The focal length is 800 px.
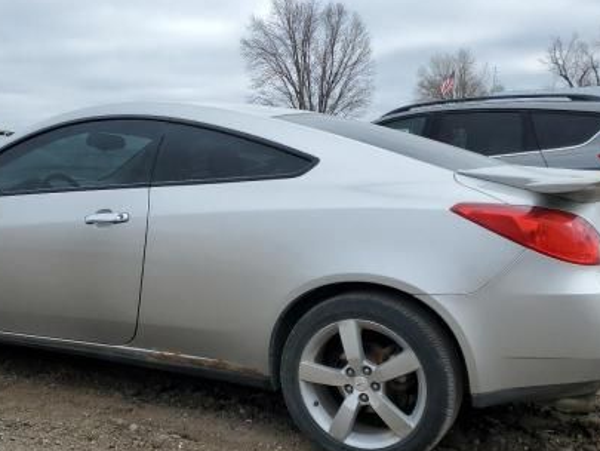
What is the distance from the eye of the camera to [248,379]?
3328mm

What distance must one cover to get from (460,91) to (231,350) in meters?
65.1

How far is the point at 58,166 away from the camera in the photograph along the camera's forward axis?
3853 millimetres

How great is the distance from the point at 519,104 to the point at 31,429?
15.8 ft

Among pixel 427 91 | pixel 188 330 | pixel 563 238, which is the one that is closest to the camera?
pixel 563 238

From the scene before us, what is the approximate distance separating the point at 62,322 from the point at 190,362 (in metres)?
0.71

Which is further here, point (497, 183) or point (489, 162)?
point (489, 162)

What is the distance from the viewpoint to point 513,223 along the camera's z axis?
2857mm

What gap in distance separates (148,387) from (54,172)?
1.17m

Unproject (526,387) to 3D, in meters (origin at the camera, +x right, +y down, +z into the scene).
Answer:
(0.80, 0.58, 2.89)

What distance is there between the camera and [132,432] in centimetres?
337

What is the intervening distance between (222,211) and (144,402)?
1.10 meters

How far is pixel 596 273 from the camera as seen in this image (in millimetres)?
2881

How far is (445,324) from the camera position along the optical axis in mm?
2915

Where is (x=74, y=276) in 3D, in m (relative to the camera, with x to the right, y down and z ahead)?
(-1.03, 0.23, 3.59)

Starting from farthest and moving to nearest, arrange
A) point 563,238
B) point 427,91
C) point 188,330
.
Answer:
point 427,91 → point 188,330 → point 563,238

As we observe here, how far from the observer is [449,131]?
7.12 metres

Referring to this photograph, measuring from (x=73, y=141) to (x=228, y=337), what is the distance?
51.6 inches

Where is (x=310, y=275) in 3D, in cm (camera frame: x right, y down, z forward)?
(4, 19, 307)

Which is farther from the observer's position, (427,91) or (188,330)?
(427,91)

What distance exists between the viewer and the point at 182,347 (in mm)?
3420

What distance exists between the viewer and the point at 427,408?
9.55ft

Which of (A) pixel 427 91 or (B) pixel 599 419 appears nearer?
(B) pixel 599 419
